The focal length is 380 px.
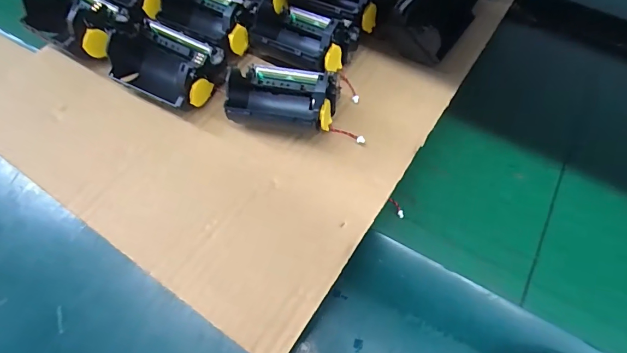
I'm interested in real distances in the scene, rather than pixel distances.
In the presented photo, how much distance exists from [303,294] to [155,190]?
0.12 metres

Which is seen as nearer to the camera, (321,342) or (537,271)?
(321,342)

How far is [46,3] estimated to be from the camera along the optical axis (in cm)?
28.5

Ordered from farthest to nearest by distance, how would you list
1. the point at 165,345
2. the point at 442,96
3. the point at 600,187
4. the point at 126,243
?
the point at 600,187 > the point at 442,96 > the point at 165,345 > the point at 126,243

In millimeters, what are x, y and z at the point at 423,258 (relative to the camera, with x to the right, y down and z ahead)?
(81, 60, 278)

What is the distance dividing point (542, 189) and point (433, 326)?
15.4cm

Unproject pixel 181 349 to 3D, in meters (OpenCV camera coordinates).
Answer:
(-0.090, 0.118, 0.258)

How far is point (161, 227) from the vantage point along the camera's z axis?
0.778ft

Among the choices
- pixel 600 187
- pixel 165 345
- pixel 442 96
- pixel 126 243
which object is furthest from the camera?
pixel 600 187

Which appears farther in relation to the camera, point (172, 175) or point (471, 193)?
point (471, 193)

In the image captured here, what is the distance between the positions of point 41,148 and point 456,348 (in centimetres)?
31.2

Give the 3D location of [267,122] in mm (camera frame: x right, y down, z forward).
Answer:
(-33, -39, 274)

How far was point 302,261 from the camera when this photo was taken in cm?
23.5

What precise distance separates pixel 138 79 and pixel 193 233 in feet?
0.45

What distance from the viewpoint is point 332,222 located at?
246 millimetres

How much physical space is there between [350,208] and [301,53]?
0.366 feet

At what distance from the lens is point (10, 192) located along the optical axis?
30.5 cm

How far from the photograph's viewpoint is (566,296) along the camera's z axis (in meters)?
0.28

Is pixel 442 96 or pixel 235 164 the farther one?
pixel 442 96

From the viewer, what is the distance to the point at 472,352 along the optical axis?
0.842 ft

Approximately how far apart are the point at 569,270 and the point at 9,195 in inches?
17.47

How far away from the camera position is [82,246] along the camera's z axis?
291 millimetres

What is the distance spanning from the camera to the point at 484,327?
10.31 inches
